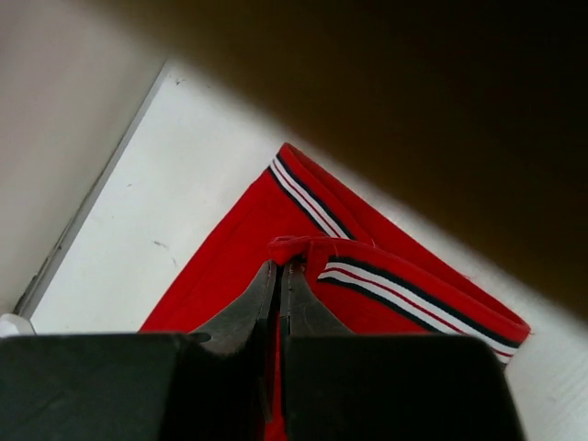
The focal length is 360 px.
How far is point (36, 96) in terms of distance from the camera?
367mm

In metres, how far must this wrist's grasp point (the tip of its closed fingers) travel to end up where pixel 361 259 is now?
0.114

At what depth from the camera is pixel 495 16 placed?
0.854 ft

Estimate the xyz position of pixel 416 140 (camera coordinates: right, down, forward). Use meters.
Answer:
(0.093, -0.064, 0.280)

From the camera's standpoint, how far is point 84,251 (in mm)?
452

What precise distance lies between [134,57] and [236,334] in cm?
43.0

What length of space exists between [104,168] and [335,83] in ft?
1.073

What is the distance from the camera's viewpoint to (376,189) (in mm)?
291

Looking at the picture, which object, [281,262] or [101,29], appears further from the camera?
[101,29]

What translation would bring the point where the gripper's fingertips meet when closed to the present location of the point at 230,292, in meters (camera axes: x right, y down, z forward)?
(-0.057, 0.046, 0.195)

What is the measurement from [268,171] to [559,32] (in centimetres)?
23.4

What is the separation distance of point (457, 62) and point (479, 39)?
0.021 meters

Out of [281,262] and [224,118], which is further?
[224,118]

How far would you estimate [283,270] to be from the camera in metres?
0.133

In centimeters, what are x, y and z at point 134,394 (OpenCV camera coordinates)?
(-1.4, 1.5, 3.1)

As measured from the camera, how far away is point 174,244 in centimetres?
38.4

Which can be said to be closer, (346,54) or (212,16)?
(346,54)

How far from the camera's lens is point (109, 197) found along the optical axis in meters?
0.437

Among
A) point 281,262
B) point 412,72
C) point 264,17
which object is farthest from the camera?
point 264,17

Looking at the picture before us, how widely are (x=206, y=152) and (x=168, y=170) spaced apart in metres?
0.054

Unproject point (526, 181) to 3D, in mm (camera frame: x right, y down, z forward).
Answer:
(157, -28, 245)

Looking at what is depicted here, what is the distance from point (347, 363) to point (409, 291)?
0.234 meters

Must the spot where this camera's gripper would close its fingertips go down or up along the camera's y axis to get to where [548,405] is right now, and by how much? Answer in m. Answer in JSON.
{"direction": "down", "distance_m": 0.098}

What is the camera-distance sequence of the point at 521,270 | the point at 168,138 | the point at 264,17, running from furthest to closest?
1. the point at 168,138
2. the point at 264,17
3. the point at 521,270

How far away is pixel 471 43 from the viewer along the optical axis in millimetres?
266

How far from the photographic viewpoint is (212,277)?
354mm

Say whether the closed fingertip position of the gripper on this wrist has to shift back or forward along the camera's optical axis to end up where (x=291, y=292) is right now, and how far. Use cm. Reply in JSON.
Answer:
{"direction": "back", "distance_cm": 4.2}
